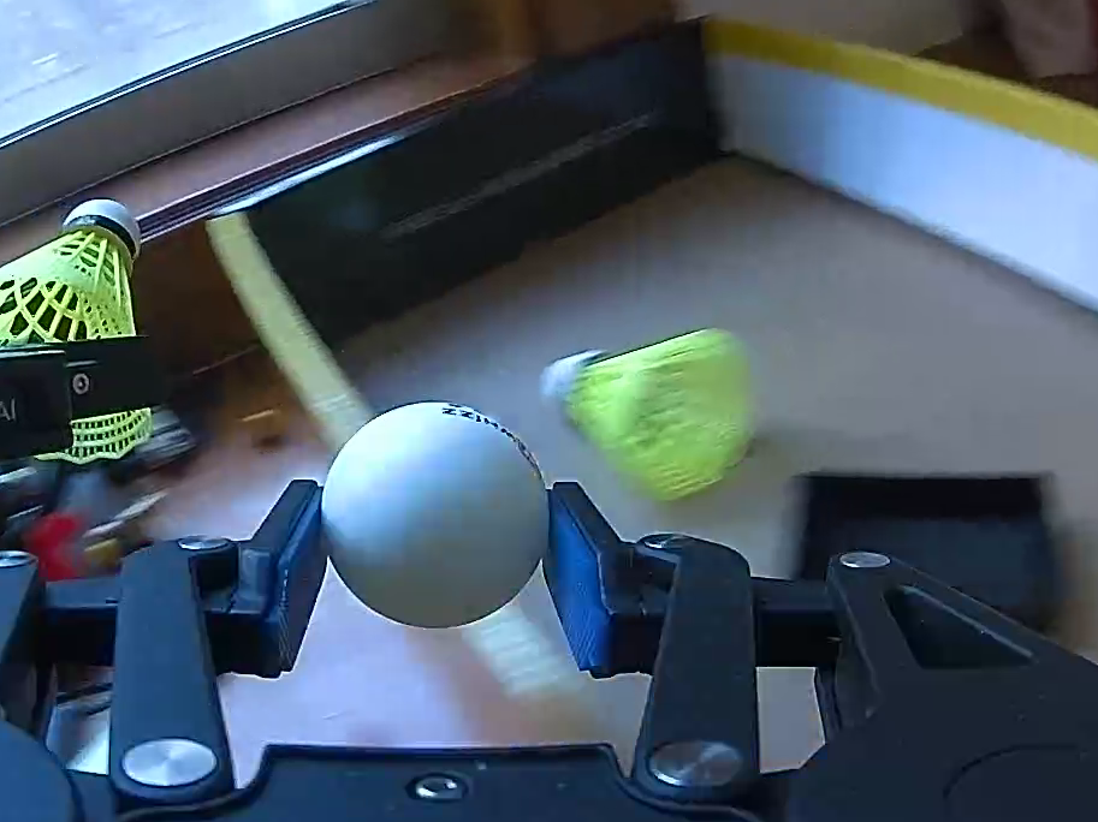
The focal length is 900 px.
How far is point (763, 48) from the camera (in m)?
0.490
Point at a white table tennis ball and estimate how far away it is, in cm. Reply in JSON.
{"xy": [432, 496], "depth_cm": 11.7}
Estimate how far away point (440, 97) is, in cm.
49.8
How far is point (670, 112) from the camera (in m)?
0.527
